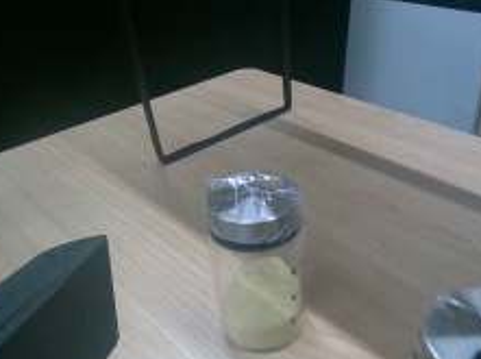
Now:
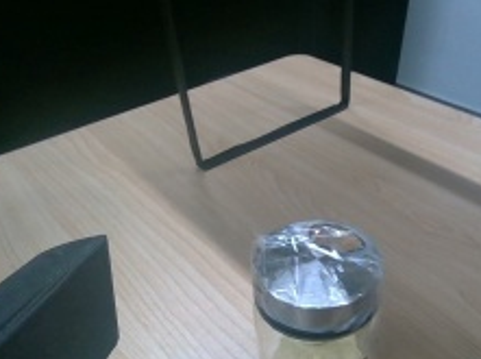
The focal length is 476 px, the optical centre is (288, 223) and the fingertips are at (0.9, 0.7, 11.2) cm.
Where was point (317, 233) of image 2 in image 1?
[253, 179]
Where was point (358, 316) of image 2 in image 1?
[283, 231]
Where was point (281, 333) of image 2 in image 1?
[228, 250]
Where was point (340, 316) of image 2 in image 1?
[270, 229]
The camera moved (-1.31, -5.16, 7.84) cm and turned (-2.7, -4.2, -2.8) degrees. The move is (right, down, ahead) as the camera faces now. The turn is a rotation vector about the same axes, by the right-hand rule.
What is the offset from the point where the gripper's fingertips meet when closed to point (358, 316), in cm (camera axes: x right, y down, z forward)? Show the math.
Match in image 1: (283, 231)
Lens distortion: small
Without the rotation = (283, 231) rotated by (2.7, 4.2, 2.8) degrees = (318, 209)
Disparity in y = 209 − 316 = -107 px
Pixels from centre = 209 − 223 = -14 px
Depth = (focal length × move down − pixels from centre × move ahead) ÷ disparity = (476 × (-5.16) − (-14) × 7.84) ÷ (-107) = (-2456.16 − (-109.76)) ÷ (-107) = -2346.4 ÷ (-107) = 21.9 cm
Right of the camera = (x − centre x) × depth ÷ focal length = (358 − 288) × 21.9 ÷ 476 = 3.2 cm
Down from the camera = (y − centre y) × depth ÷ focal length = (316 − 223) × 21.9 ÷ 476 = 4.3 cm
Offset = (right, down, depth) − fingertips = (3.2, 4.3, 21.9) − (0.9, 0.7, 11.2) = (2.3, 3.6, 10.7) cm
Would the fingertips close on that exact spot? no
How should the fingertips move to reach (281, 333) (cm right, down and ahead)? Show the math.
Match in image 1: (228, 250)
Lens distortion: small
Without the rotation = (228, 250) rotated by (2.7, 4.2, 2.8) degrees = (263, 225)
Disparity in y = 225 − 333 = -108 px
Pixels from centre = 225 − 223 = 2 px
Depth = (focal length × move down − pixels from centre × move ahead) ÷ disparity = (476 × (-5.16) − 2 × 7.84) ÷ (-108) = (-2456.16 − 15.68) ÷ (-108) = -2471.84 ÷ (-108) = 22.9 cm
Right of the camera = (x − centre x) × depth ÷ focal length = (281 − 288) × 22.9 ÷ 476 = -0.3 cm
Down from the camera = (y − centre y) × depth ÷ focal length = (333 − 223) × 22.9 ÷ 476 = 5.3 cm
Offset = (right, down, depth) − fingertips = (-0.3, 5.3, 22.9) − (0.9, 0.7, 11.2) = (-1.2, 4.6, 11.7) cm
Would the fingertips close on that exact spot? no
